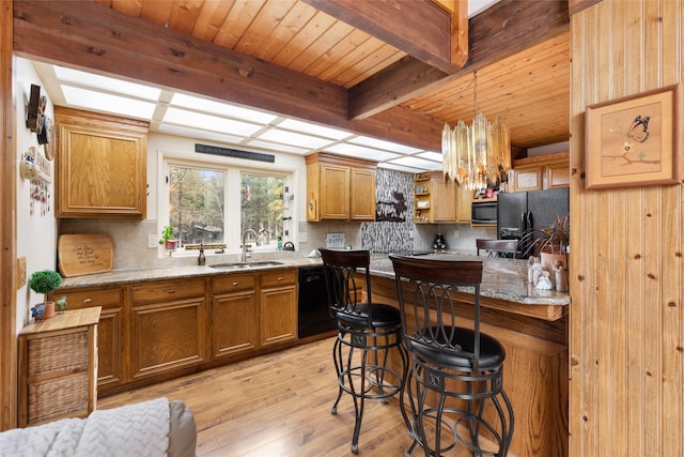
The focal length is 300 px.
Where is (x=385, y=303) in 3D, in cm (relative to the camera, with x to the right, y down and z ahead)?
(35, 61, 246)

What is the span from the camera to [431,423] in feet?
6.75

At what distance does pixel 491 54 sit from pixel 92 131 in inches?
120

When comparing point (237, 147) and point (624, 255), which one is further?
point (237, 147)

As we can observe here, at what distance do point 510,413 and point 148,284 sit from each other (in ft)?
8.87

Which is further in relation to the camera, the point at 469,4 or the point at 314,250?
the point at 314,250

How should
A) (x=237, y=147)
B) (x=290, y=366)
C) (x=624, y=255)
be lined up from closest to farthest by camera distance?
1. (x=624, y=255)
2. (x=290, y=366)
3. (x=237, y=147)

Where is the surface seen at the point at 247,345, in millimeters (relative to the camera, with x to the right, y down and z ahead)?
(-953, 1173, 3051)

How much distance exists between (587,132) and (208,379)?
315 cm

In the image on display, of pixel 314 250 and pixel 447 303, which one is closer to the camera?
pixel 447 303

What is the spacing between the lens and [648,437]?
1.19 m

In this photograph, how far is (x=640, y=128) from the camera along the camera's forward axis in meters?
1.18

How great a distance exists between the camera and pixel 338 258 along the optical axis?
6.24 feet

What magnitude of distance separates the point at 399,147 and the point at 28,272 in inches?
130

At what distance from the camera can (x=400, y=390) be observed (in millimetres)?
1895

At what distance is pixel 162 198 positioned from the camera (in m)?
3.21

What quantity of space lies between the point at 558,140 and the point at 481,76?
2457 mm

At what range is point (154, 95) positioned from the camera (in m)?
2.20

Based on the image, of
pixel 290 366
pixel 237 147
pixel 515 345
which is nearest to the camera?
pixel 515 345

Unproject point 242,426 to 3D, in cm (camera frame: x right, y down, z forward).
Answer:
(-67, 133, 203)

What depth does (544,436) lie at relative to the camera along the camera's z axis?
61.9 inches

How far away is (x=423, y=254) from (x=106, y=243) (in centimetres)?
391

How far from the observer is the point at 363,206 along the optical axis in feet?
14.3
